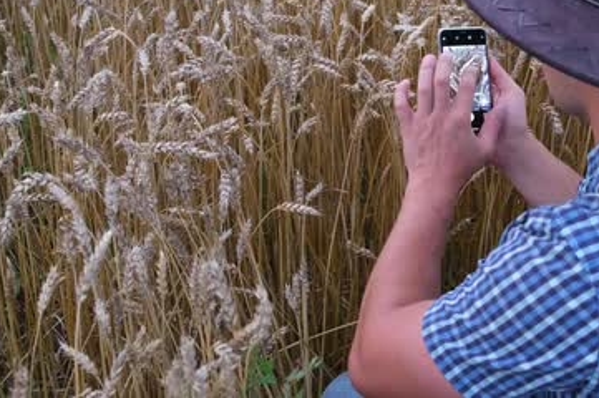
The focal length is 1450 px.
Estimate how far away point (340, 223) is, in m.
2.166
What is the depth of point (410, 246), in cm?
160.7
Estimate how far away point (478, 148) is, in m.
1.646
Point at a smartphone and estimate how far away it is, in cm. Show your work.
Position in the image: (462, 58)
Edges: (458, 27), (478, 131)
Size in the image = sqrt((478 - 458)^2 + (131 - 27)^2) = 106 px
Real size: about 12.9 cm
Distance from the camera = focal length * real size / size in the image = 1450 * 12.9 / 106 = 176.5 cm
